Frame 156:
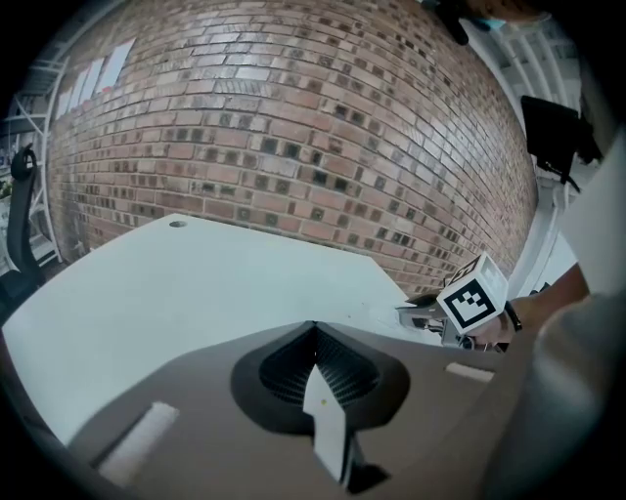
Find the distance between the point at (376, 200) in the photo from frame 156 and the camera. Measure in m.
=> around 0.516 metres
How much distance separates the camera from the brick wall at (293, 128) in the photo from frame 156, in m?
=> around 0.386 metres
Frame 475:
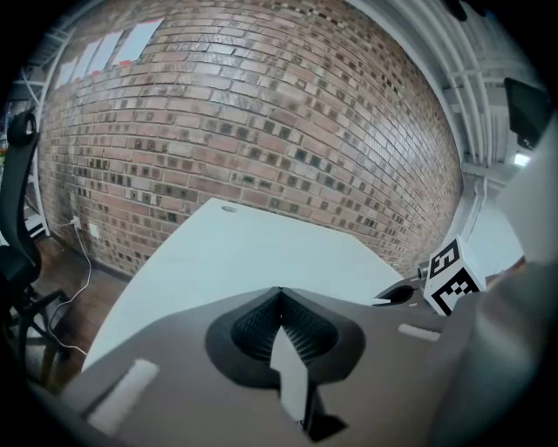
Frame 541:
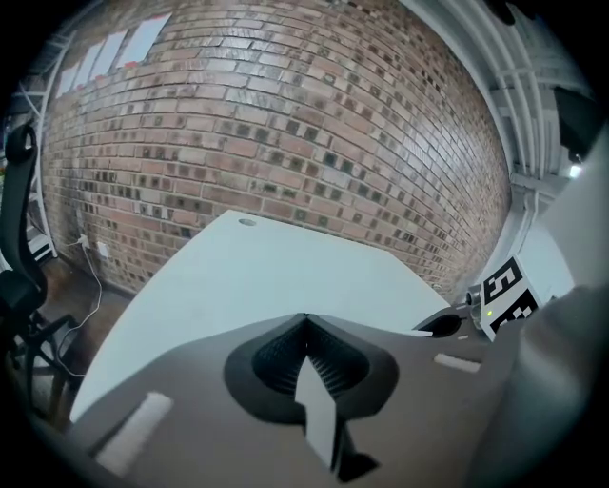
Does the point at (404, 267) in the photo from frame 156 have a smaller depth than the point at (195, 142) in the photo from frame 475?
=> no
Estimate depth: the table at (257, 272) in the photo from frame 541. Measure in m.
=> around 0.247 metres
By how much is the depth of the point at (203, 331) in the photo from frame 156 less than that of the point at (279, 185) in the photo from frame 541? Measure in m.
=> 0.357 metres
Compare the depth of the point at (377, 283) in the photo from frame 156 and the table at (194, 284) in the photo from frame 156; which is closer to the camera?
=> the table at (194, 284) in the photo from frame 156
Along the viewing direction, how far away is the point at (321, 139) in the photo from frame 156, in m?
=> around 0.410 metres
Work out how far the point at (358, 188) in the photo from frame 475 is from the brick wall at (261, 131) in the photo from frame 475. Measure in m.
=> around 0.579 metres
